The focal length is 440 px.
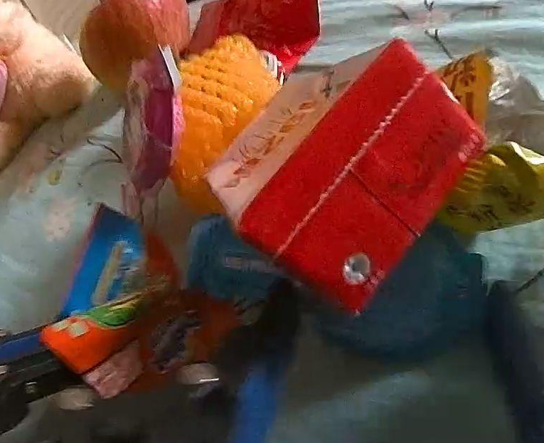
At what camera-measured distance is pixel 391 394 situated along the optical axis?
109 millimetres

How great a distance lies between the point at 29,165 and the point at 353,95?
0.357 meters

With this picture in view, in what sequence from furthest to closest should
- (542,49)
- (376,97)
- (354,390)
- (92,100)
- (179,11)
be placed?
1. (92,100)
2. (179,11)
3. (542,49)
4. (354,390)
5. (376,97)

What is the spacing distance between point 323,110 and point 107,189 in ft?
0.666

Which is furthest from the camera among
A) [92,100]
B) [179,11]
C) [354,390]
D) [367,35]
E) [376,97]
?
[92,100]

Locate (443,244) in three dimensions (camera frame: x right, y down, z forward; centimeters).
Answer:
(4.3, 0.6, 10.5)

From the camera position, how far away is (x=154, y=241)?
0.148 meters

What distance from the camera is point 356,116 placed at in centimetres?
7.2

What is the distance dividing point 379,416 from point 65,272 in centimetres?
18.0

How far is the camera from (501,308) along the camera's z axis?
0.316 ft

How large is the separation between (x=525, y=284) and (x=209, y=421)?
92mm

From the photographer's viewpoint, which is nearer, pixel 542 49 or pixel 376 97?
pixel 376 97

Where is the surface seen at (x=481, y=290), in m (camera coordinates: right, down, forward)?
(0.054, 0.019, 0.106)

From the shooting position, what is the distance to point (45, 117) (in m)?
0.380

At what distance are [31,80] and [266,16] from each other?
0.270m

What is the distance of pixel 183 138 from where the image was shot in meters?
0.148

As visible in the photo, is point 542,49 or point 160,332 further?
point 542,49

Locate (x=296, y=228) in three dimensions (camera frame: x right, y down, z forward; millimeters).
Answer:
(4, 1, 72)

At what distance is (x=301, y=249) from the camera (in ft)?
0.238

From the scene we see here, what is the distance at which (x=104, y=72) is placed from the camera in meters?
0.287

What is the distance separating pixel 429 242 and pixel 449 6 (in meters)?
0.163

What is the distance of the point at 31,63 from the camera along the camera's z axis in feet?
1.167

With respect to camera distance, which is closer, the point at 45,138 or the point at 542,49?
the point at 542,49
